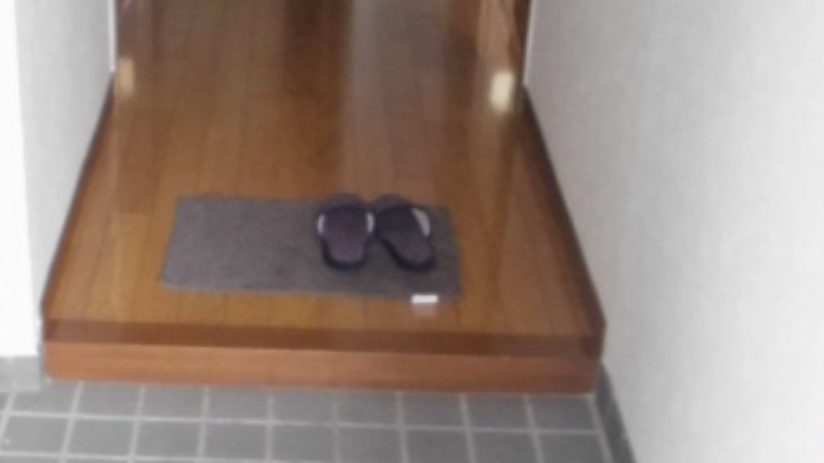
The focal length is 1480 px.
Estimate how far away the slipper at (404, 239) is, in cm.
264.6
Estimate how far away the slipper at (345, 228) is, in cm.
264.4
